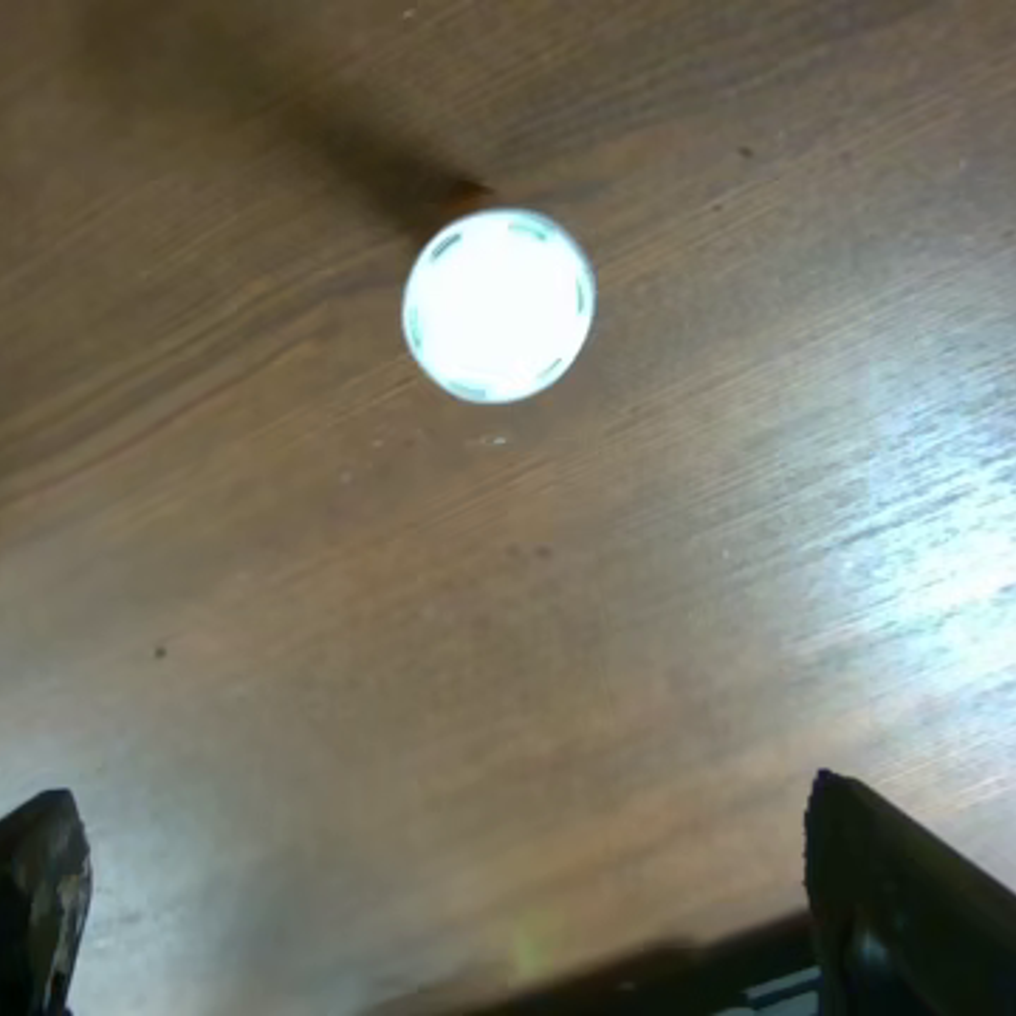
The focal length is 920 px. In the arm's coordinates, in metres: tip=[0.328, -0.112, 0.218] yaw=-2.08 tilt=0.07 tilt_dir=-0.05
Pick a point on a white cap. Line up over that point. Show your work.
White cap: pixel (503, 272)
Going straight down, the gripper lands at: (435, 365)
Offset right in the picture ≈ 0.013 m
Offset up in the picture ≈ 0.048 m
Picture right, in the arm's axes = (cos(yaw), sin(yaw)) = (cos(-2.08), sin(-2.08)) = (-0.487, -0.873)
Picture up, in the arm's axes = (-sin(yaw), cos(yaw)) = (0.873, -0.487)
Move = offset right × picture right + offset up × picture up = 0.013 × (-0.487, -0.873) + 0.048 × (0.873, -0.487) = (0.036, -0.035) m
Target = tip + move = (0.328, -0.112) + (0.036, -0.035) = (0.364, -0.147) m
Distance to move = √(0.036² + (-0.035)²) = 0.050 m
Already lined up (within 0.02 m)? 0.050 ≥ 0.02, so no
